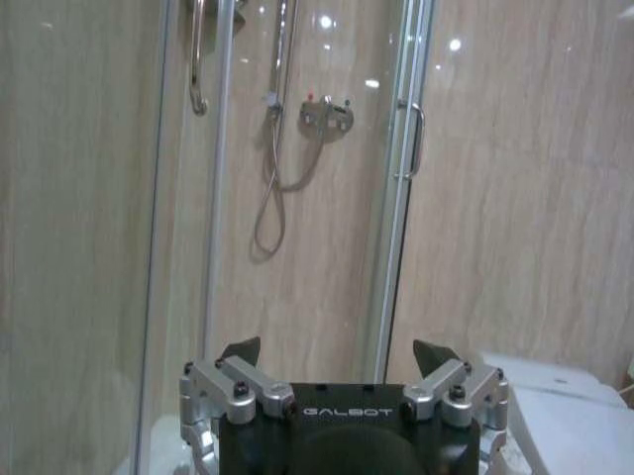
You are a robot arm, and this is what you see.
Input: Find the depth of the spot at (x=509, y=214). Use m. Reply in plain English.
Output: 1.25 m from the camera.
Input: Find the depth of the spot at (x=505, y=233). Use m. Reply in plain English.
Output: 1.25 m from the camera.
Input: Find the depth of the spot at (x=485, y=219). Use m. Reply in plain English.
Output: 1.25 m from the camera.
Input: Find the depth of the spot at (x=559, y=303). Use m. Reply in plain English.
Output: 1.26 m from the camera.
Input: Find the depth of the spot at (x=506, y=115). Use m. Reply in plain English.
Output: 1.23 m from the camera.
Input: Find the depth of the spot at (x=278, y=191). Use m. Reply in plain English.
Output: 1.25 m from the camera.
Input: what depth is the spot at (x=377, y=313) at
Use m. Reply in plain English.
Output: About 0.91 m.
